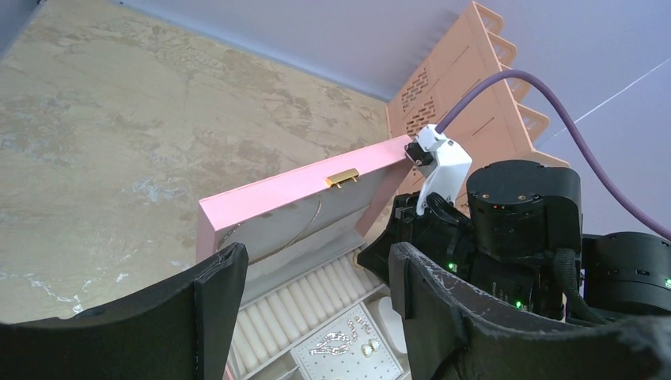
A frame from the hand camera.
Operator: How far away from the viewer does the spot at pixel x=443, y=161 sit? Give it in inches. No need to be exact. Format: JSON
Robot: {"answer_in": 12}
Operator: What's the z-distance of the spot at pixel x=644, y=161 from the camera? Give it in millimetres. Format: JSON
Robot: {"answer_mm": 745}
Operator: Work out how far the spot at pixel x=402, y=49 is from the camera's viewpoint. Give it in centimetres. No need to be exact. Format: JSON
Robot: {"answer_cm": 70}
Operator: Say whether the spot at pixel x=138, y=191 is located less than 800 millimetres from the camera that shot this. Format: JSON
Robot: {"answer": true}
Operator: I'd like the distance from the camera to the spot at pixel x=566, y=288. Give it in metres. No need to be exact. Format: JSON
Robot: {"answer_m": 0.22}
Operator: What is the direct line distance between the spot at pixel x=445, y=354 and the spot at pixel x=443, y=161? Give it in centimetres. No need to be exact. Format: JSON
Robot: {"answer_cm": 24}
